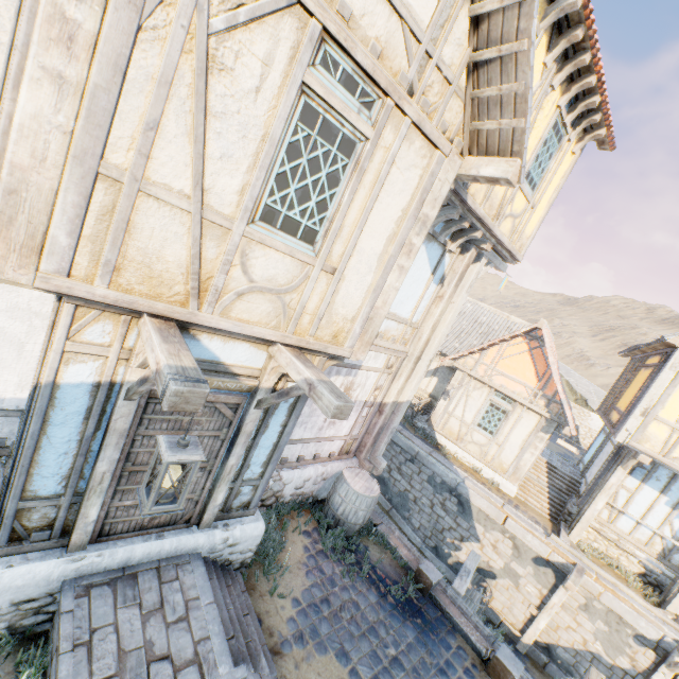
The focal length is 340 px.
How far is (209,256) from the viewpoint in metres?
3.22

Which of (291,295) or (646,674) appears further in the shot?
(646,674)

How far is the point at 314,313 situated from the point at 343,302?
428 millimetres

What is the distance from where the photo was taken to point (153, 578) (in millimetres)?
4176

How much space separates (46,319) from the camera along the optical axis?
4.17 meters

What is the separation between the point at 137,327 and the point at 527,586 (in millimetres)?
13692

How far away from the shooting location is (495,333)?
17.1 m

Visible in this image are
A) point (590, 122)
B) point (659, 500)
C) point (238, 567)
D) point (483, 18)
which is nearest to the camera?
point (483, 18)

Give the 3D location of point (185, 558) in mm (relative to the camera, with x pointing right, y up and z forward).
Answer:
(-2066, -2932, 4543)

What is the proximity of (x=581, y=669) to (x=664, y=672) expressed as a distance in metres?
2.05

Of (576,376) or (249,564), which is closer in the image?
(249,564)

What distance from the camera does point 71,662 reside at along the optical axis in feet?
10.4

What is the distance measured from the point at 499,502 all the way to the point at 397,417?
624cm

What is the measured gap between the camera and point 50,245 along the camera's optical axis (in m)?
2.53

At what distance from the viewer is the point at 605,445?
1373 centimetres

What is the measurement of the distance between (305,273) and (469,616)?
746 cm

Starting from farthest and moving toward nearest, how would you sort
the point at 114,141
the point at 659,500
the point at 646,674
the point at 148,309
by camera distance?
the point at 659,500 > the point at 646,674 > the point at 148,309 > the point at 114,141

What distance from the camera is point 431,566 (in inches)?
276

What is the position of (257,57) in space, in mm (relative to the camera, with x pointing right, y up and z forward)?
(-671, 2299, 2771)

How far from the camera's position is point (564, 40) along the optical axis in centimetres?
529

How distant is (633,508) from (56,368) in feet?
51.6

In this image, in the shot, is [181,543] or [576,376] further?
[576,376]

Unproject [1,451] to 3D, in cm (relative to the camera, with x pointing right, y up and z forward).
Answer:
(-444, -147, 446)
